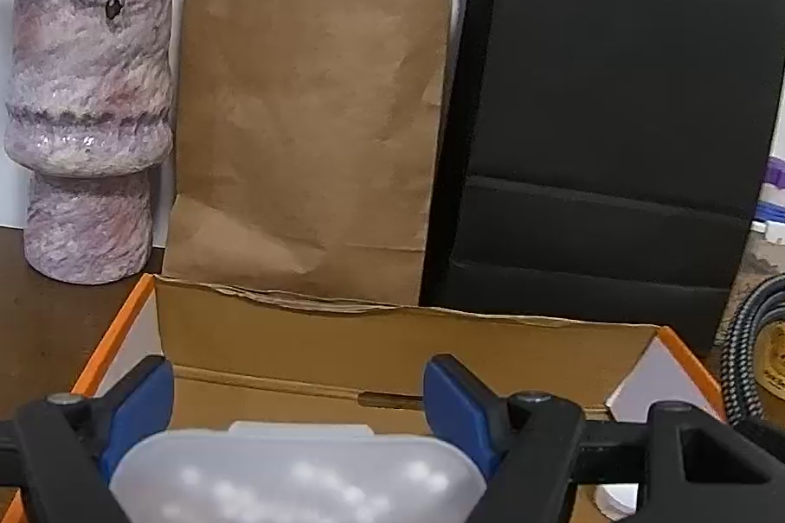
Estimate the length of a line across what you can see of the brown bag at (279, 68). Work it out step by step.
Actual size ~ 20.3 cm
Endpoints: (181, 59), (442, 85)
Size in pixels = sqrt((442 - 181)**2 + (85 - 59)**2) = 262 px
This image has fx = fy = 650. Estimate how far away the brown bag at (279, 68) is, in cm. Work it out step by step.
Depth = focal length * actual size / size in pixels = 650 * 20.3 / 262 = 50.4 cm
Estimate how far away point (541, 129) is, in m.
0.425
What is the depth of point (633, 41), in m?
0.400
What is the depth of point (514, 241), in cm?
44.9
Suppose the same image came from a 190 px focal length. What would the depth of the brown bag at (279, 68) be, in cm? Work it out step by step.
Depth = focal length * actual size / size in pixels = 190 * 20.3 / 262 = 14.7 cm
